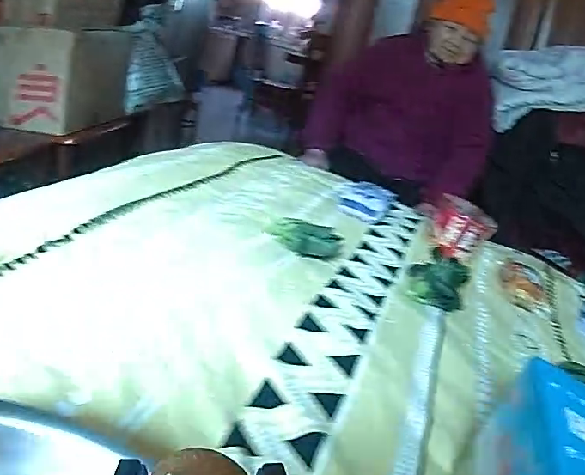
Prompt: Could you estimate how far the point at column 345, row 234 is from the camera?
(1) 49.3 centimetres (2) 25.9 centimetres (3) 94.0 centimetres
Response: (3)

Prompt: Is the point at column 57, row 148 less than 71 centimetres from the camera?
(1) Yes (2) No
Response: (2)

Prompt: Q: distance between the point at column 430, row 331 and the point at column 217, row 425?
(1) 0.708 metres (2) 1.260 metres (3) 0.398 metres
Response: (3)

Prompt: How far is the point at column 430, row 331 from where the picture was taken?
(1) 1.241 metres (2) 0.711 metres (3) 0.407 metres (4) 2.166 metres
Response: (2)

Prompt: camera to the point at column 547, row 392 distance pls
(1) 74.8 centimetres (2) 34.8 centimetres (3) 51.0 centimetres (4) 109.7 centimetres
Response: (2)

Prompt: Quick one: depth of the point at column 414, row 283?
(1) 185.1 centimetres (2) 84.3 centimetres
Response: (2)

